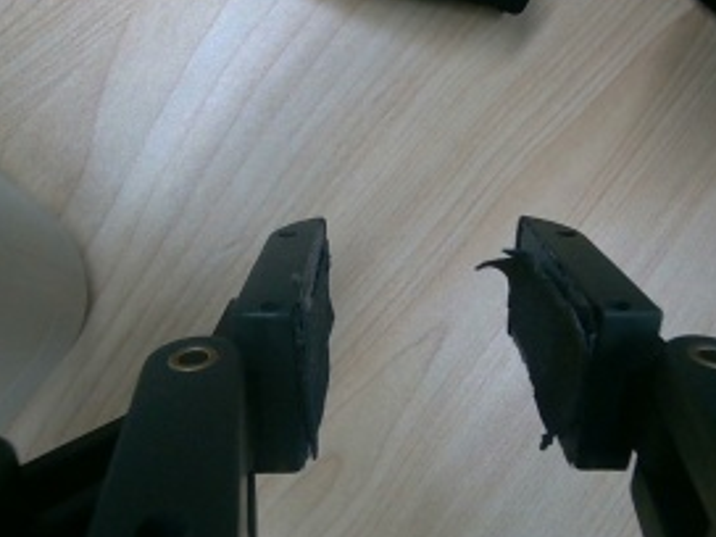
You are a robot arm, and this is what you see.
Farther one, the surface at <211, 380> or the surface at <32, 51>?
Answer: The surface at <32, 51>
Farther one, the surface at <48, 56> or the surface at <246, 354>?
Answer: The surface at <48, 56>
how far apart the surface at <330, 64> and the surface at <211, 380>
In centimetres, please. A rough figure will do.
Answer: Approximately 13 cm
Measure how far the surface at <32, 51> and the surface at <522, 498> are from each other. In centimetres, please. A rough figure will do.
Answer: Approximately 20 cm
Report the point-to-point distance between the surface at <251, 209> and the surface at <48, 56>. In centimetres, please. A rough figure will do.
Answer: Approximately 8 cm
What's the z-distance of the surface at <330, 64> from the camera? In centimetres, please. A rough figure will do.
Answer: Approximately 18 cm
